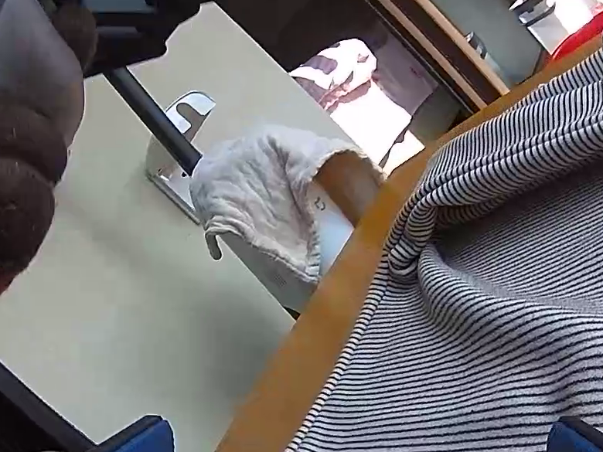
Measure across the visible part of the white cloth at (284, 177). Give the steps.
True span ≈ 14.0 cm
Endpoints: (263, 254), (298, 130)
Span in the image = sqrt((298 - 263)^2 + (254 - 130)^2) = 129 px
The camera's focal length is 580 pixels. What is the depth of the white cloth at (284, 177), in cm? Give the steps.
Depth = focal length * true span / span in the image = 580 * 14.0 / 129 = 62.9 cm
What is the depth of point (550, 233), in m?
0.27
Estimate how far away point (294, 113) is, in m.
1.06
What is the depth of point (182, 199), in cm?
83.6
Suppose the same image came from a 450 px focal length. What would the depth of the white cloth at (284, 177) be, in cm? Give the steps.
Depth = focal length * true span / span in the image = 450 * 14.0 / 129 = 48.8 cm
